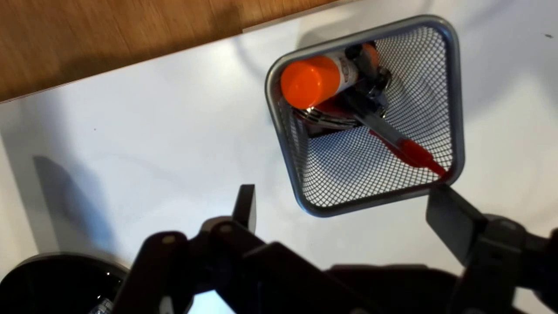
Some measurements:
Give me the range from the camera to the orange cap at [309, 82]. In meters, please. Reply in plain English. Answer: Relative to the camera, the orange cap at [309, 82] sits at a depth of 0.171 meters.
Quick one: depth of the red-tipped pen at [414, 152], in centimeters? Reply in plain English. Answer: The camera sees the red-tipped pen at [414, 152] at a depth of 19.7 centimeters.
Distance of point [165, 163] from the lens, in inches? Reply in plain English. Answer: Measured from the camera, point [165, 163] is 12.0 inches away.
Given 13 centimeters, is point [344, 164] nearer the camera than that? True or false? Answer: false
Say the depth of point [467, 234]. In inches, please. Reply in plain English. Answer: Looking through the camera, point [467, 234] is about 5.0 inches away.
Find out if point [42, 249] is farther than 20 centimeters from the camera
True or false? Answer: true
